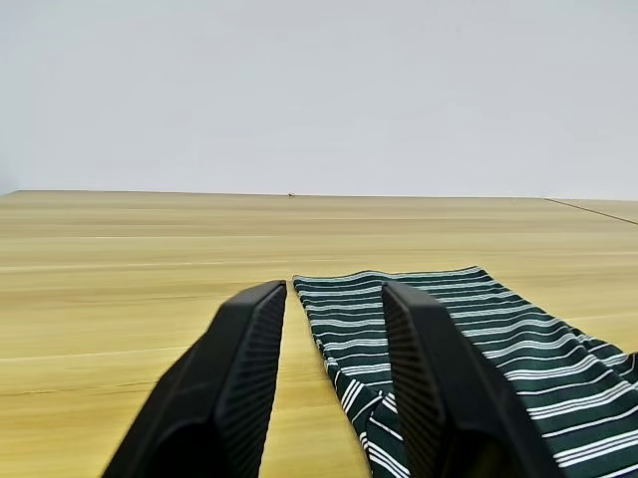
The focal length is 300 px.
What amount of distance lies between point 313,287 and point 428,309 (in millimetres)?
315

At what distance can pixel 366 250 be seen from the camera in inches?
20.14

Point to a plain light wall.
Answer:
(319,90)

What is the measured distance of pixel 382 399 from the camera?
22.8cm

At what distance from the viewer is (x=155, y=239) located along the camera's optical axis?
48.8 cm

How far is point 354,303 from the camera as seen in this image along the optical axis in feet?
1.180

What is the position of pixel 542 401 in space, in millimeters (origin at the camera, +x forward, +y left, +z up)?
(237, -172, -113)

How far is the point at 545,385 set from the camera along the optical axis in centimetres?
25.2

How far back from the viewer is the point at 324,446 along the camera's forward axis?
7.99 inches

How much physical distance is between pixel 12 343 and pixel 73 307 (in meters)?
0.061

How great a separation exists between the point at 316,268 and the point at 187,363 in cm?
37.7

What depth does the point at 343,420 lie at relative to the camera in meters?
0.221

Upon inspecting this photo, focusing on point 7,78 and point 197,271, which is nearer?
point 197,271

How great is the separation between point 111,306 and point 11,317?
0.087 m

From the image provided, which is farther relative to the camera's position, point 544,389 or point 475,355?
point 544,389

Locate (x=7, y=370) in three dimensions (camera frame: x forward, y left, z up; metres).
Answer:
(0.236, 0.253, -0.090)

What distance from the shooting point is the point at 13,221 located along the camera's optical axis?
512mm

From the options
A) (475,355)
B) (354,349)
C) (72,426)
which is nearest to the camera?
(475,355)
